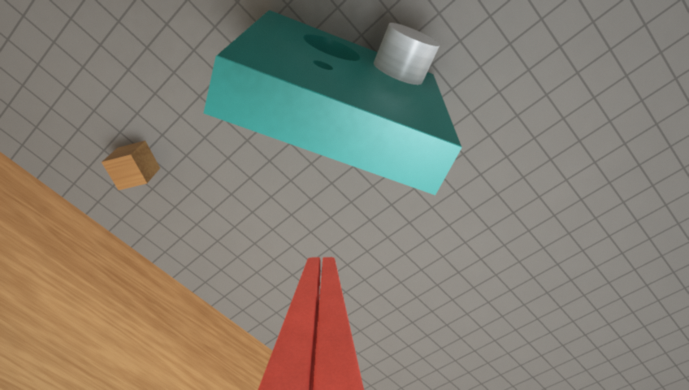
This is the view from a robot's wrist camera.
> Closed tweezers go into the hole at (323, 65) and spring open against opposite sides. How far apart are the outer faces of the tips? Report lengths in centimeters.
1.4 cm
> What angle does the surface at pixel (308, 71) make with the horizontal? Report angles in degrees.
90°
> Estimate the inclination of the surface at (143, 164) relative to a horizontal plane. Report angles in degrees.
90°
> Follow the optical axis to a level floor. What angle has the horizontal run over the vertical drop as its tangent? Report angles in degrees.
31°
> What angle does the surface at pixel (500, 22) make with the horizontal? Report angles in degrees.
0°
